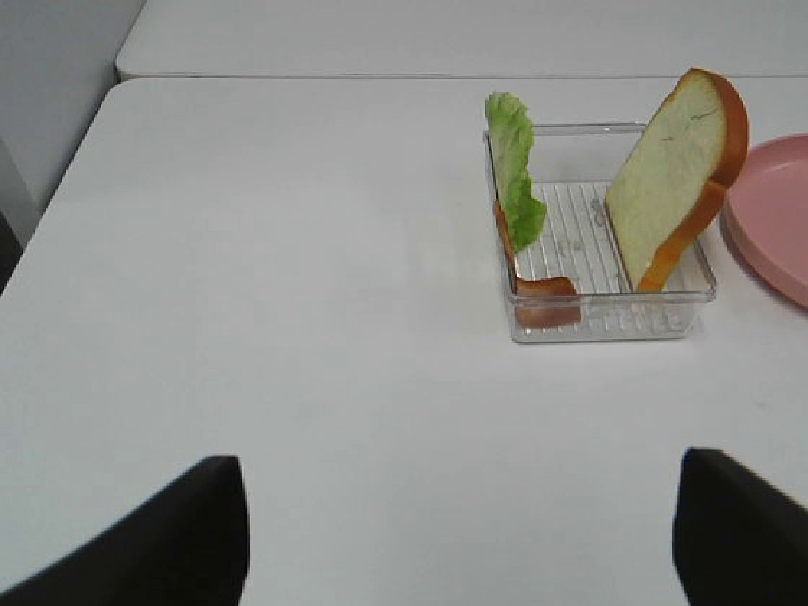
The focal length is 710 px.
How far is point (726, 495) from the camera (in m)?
0.101
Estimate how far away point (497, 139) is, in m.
0.522
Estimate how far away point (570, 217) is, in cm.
56.7
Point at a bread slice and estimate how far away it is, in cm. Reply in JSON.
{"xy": [665, 195], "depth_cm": 48.2}
